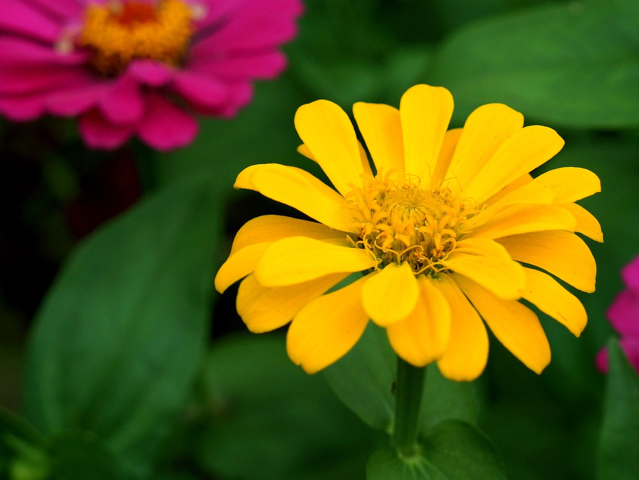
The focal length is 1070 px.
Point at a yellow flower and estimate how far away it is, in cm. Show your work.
Pixel: (417, 235)
Opposite edges: (232, 247), (599, 226)
Size in pixels = √((599 − 232)² + (247 − 226)²) = 368 px
True size ≈ 5.7 cm
Distance from the camera = focal length × true size / size in pixels = 1070 × 5.7 / 368 = 16.6 cm
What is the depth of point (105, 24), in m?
0.251
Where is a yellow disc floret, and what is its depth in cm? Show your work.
Pixel: (409, 222)
Opposite edges: (346, 208), (468, 232)
Size in pixels = √((468 − 346)² + (232 − 208)²) = 124 px
True size ≈ 2.0 cm
Distance from the camera = focal length × true size / size in pixels = 1070 × 2.0 / 124 = 17.3 cm
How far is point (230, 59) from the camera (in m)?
0.247
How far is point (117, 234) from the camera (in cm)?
24.3
